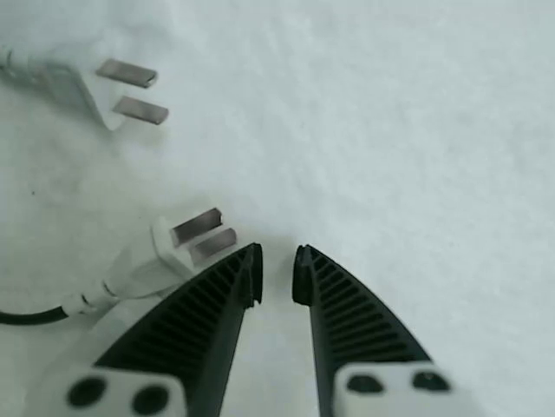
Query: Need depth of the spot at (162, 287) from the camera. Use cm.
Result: 12.4 centimetres
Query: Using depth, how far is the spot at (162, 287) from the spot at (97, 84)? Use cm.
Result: 6.5 centimetres
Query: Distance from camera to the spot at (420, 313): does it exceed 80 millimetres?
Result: Yes
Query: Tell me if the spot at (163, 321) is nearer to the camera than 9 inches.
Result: Yes
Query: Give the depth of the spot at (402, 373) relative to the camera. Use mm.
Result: 81 millimetres
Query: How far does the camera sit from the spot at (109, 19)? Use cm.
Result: 12.7 centimetres
